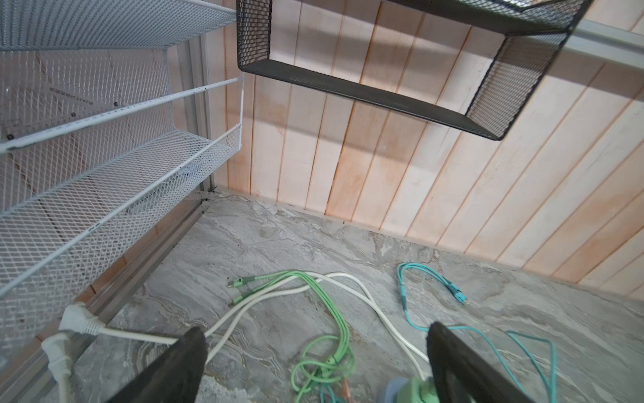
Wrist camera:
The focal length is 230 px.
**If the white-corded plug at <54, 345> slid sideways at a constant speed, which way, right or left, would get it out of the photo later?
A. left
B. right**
B

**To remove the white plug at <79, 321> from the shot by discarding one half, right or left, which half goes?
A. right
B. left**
B

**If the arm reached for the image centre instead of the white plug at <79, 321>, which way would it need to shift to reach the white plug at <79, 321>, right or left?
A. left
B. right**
A

